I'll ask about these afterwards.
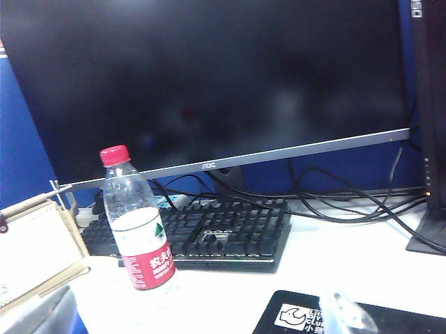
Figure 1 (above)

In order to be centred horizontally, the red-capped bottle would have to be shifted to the right.
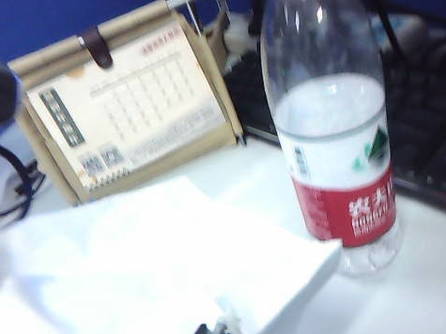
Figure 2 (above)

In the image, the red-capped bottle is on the right.
